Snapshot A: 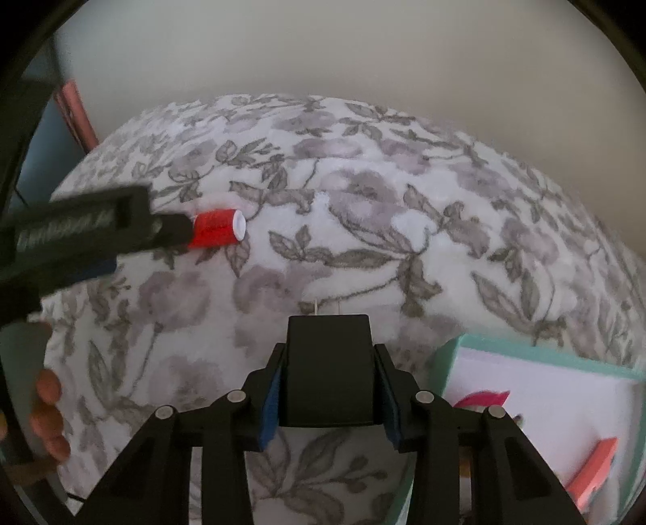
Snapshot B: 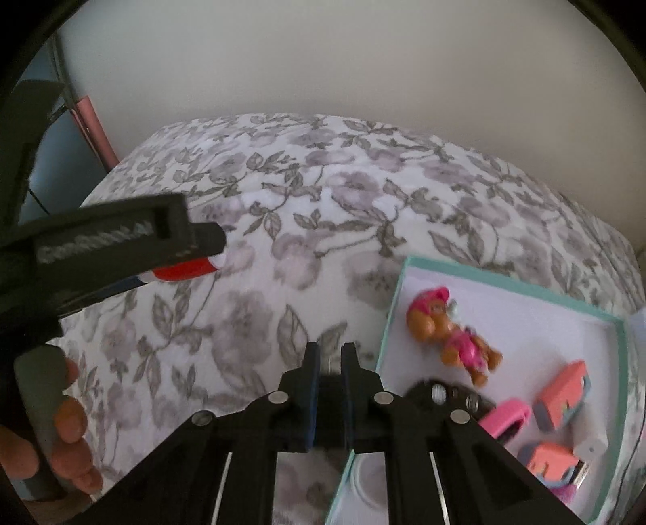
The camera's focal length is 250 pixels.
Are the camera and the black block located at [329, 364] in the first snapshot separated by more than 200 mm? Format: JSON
{"value": false}
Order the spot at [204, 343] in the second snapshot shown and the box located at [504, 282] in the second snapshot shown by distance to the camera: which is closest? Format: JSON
{"value": "box located at [504, 282] in the second snapshot shown"}
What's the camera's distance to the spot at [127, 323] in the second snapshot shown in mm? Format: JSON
{"value_mm": 207}
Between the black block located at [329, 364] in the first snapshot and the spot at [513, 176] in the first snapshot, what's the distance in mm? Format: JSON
{"value_mm": 274}
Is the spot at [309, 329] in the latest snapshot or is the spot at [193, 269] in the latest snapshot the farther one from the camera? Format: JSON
{"value": "spot at [309, 329] in the latest snapshot"}
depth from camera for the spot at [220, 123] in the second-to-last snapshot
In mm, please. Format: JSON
{"value_mm": 267}
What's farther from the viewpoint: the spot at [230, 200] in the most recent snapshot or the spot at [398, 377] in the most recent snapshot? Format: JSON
{"value": "spot at [230, 200] in the most recent snapshot"}
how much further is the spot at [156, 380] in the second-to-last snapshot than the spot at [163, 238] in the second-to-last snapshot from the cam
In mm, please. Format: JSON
{"value_mm": 24}
